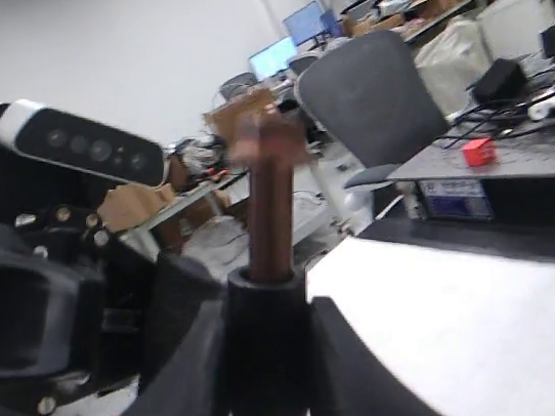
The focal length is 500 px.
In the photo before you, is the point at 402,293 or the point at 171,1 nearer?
the point at 402,293

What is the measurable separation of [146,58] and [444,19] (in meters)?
1.755

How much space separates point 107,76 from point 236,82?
0.790 metres

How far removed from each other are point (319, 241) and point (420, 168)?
63.27 inches

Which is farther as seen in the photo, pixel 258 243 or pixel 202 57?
pixel 202 57

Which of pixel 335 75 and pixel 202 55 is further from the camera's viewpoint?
pixel 202 55

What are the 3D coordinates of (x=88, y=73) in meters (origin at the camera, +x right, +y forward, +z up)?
(-1.142, 3.002, 0.814)

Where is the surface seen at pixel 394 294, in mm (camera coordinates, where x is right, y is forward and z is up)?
(149, 646, -110)

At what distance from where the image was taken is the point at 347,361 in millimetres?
91

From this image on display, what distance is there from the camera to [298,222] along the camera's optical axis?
2361 mm

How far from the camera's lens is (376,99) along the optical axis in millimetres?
1482

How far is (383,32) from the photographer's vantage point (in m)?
1.486

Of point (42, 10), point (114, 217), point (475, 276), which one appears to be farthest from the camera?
point (42, 10)

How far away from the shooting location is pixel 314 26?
3211mm

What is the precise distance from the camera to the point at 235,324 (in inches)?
4.26

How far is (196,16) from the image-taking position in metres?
3.167

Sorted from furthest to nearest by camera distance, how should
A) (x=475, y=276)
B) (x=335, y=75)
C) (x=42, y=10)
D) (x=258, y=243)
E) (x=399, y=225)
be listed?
(x=42, y=10)
(x=335, y=75)
(x=399, y=225)
(x=475, y=276)
(x=258, y=243)

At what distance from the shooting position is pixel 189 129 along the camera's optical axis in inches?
127.40

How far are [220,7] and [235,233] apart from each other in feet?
5.436

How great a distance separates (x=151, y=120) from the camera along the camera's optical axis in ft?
10.343

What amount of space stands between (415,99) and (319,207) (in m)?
0.981

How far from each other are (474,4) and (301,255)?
1.708 meters

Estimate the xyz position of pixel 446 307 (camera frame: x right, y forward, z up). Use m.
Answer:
(0.190, 0.573, -0.112)
